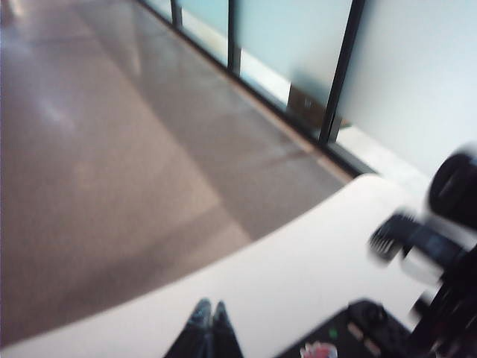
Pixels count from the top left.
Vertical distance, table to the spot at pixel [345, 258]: 0.0 centimeters
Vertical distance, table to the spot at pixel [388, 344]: 3.3 centimeters
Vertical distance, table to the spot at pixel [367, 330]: 2.8 centimeters
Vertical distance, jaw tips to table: 34.4 centimeters
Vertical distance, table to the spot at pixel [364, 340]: 2.5 centimeters
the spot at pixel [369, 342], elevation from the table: 2.6 centimeters
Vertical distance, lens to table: 43.4 centimeters
